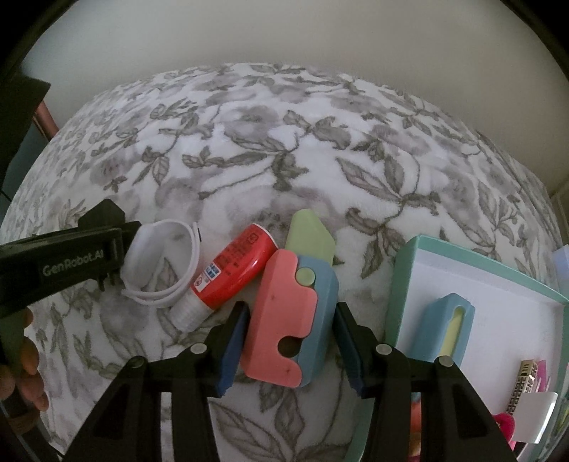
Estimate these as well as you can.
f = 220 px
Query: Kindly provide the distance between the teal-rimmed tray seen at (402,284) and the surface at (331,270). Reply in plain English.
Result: As the crow flies, the teal-rimmed tray seen at (402,284) to the surface at (331,270) is 39 mm.
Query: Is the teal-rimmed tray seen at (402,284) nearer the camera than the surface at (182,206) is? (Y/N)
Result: Y
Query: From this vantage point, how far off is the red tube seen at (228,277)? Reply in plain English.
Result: Seen from the camera, the red tube seen at (228,277) lies at a depth of 110 mm.
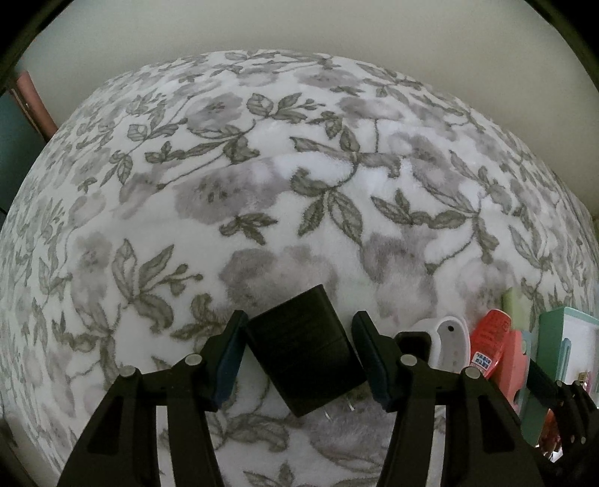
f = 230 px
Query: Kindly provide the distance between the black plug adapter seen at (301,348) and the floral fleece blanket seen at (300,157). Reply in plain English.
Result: As the crow flies, the black plug adapter seen at (301,348) to the floral fleece blanket seen at (300,157) is 122 mm.
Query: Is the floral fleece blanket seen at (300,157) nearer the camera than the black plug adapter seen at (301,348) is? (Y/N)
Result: N
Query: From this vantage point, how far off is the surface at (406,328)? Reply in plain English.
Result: Seen from the camera, the surface at (406,328) lies at a depth of 118 mm.
